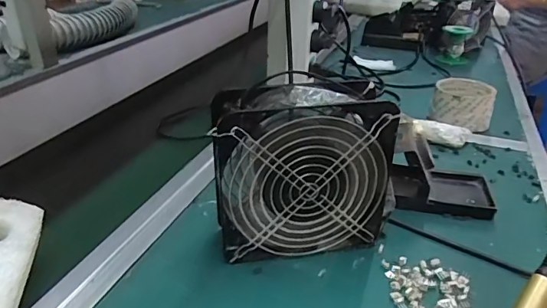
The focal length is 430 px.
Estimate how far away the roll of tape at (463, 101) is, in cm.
65.0
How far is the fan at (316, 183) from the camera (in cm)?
38.4
